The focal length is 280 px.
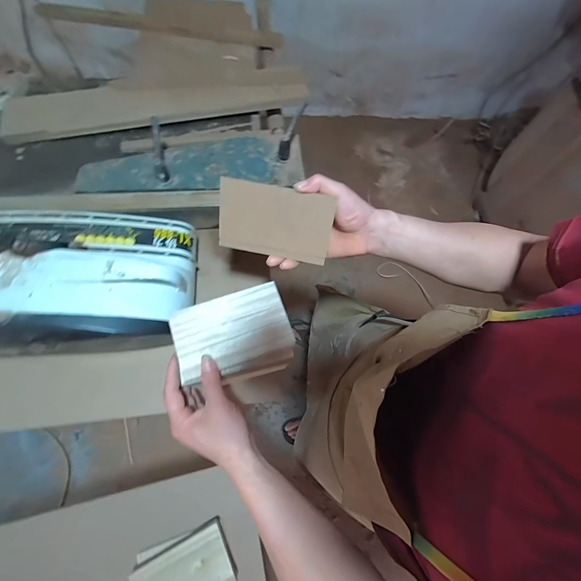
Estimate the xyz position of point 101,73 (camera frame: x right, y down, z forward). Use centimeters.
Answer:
(-118.5, -135.6, 176.7)

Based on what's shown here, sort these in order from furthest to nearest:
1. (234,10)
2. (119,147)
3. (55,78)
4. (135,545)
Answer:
(55,78) > (234,10) > (119,147) > (135,545)

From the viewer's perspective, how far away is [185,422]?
35.1cm

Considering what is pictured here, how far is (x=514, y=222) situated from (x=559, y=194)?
0.466m

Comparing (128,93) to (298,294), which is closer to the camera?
(128,93)

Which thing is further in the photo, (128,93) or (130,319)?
(128,93)

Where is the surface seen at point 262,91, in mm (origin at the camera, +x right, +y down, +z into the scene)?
(-81, -587, 831)

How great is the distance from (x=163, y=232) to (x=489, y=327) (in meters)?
0.542

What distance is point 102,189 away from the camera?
2.078 ft

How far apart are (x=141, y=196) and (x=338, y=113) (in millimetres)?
2041

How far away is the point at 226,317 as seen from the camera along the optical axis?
1.333 feet

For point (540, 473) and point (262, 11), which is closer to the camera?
point (540, 473)

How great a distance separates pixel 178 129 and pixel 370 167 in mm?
1508

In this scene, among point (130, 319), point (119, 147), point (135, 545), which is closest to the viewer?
point (130, 319)

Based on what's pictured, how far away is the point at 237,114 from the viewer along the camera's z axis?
2.754 feet

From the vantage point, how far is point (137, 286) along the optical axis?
46.9cm

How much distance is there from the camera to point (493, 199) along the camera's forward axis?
1746mm

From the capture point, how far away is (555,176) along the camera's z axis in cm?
158.2

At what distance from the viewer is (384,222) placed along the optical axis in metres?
0.390

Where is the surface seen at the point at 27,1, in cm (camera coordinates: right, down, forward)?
(-132.7, -146.0, 142.4)

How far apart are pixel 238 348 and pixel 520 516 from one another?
31.5cm

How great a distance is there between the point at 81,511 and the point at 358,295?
132.8 centimetres

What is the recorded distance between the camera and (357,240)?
0.403m
